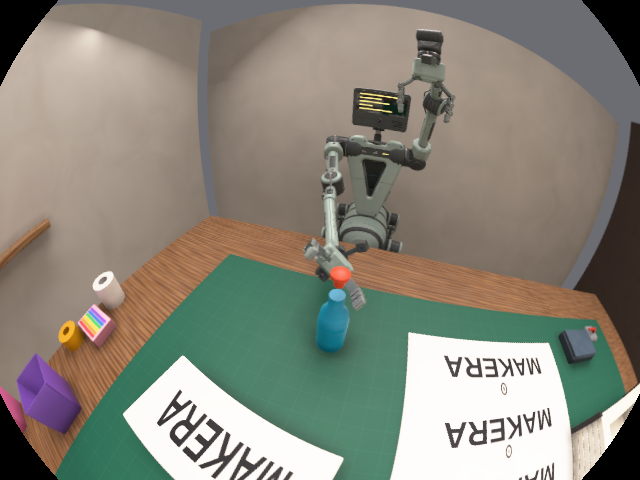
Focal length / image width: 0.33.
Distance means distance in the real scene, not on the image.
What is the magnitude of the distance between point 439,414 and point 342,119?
1.67 meters

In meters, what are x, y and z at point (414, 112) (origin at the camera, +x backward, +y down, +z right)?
(-1.209, -0.890, 0.660)

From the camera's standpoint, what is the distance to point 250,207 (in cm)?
203.1

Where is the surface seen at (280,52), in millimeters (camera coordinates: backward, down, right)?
(-1199, -1465, -309)

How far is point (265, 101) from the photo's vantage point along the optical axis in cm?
145.2

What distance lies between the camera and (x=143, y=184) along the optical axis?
1.09 m

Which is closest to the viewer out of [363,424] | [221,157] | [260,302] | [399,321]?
[363,424]

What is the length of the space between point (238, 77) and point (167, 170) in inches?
38.97

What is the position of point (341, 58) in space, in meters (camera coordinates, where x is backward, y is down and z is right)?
(-1.138, -1.298, 0.154)

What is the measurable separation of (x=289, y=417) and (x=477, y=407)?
0.43 meters

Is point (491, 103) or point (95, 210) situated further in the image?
point (491, 103)

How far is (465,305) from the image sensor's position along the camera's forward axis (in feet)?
1.92

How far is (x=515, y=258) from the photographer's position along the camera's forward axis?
143.5 centimetres

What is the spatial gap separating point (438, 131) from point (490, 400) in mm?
1544

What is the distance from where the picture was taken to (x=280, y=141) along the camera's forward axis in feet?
5.27

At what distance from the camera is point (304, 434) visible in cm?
28.8

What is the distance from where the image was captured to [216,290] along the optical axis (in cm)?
59.9

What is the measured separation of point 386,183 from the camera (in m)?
1.03

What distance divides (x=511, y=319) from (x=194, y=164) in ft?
7.31

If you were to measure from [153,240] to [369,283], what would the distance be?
1.55 metres

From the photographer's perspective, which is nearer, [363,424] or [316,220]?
[363,424]

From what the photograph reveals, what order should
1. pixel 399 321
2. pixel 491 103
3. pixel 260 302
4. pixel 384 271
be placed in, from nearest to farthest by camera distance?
pixel 399 321
pixel 260 302
pixel 384 271
pixel 491 103

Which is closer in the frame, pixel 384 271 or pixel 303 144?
pixel 384 271
